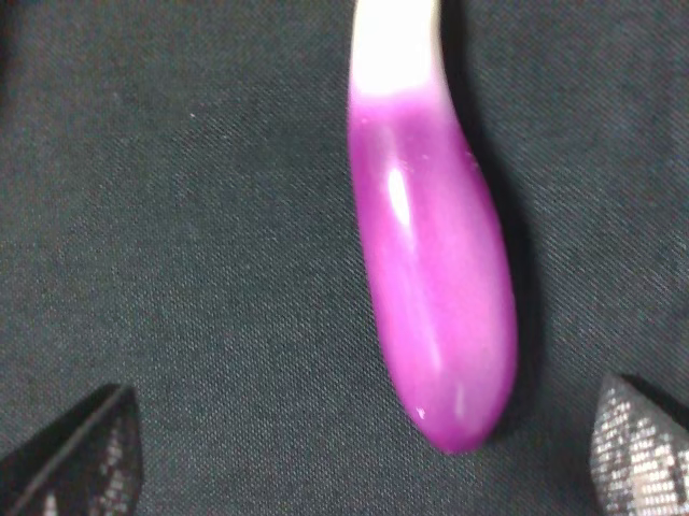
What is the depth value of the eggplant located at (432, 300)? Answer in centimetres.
21.9 centimetres
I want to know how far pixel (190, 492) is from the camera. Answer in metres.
0.280 metres
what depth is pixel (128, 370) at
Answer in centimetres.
27.7 centimetres
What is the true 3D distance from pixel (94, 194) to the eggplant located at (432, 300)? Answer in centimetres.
14.9 centimetres
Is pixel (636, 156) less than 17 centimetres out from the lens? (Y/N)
N
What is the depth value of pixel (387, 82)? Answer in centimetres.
22.5 centimetres
